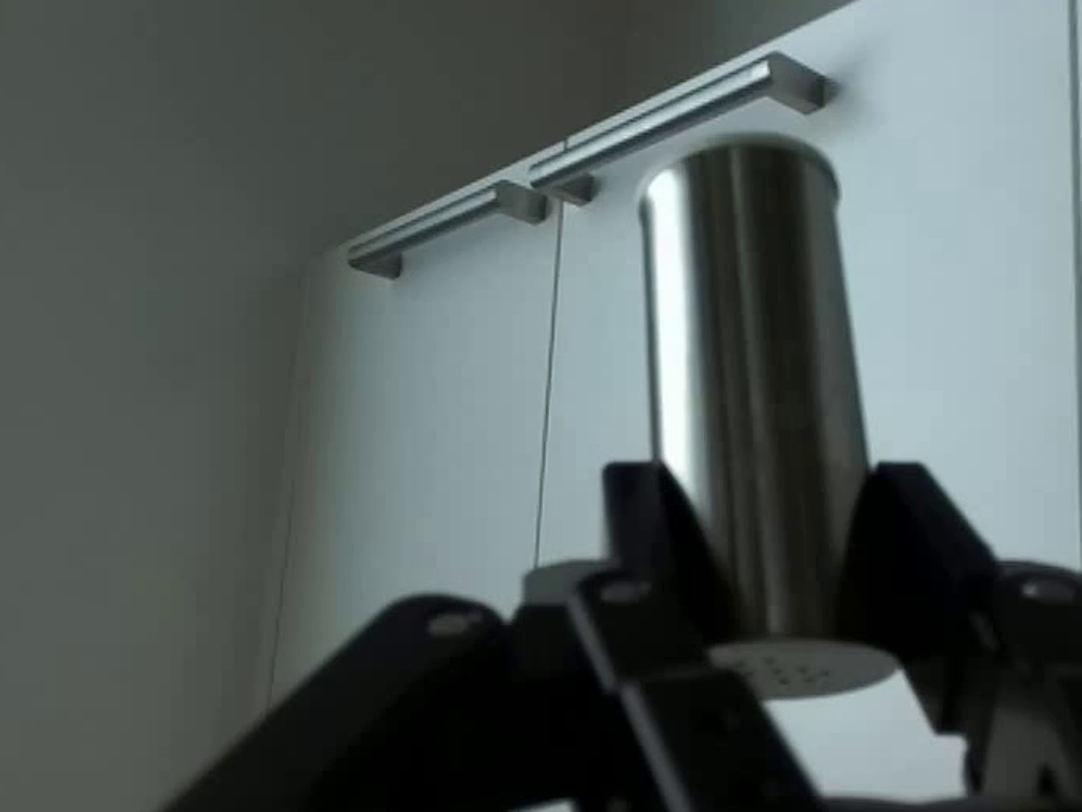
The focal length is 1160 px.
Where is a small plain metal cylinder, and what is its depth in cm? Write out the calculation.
Position in the image: (752, 342)
Endpoints: (726, 144), (790, 694)
Apparent size = √((790 − 726)² + (694 − 144)²) = 554 px
Real size ≈ 8.0 cm
Distance from the camera = focal length × real size / apparent size = 1160 × 8.0 / 554 = 16.8 cm
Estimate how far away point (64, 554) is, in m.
0.76
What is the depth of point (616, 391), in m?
0.56
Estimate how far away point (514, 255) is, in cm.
65.2
